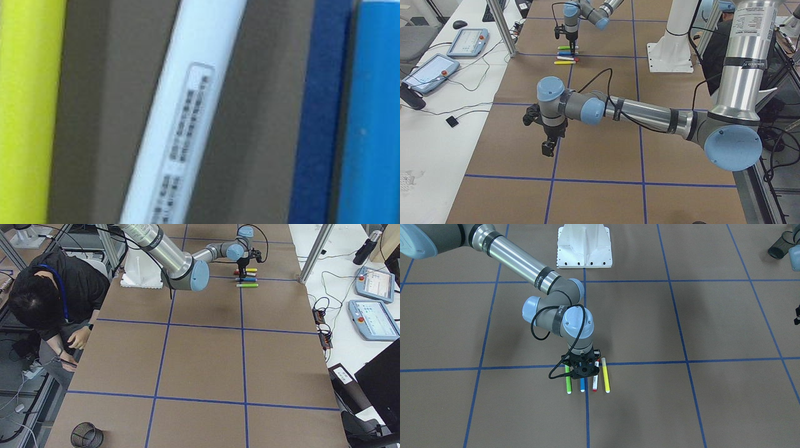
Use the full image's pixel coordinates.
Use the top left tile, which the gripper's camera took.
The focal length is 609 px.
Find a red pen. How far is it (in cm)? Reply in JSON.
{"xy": [177, 185], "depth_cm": 14.3}
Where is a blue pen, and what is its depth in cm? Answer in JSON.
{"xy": [375, 157], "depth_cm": 14.4}
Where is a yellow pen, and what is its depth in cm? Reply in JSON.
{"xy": [21, 119], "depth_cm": 14.7}
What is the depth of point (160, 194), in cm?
14.2
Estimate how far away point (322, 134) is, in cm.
15.8
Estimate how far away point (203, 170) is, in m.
0.158
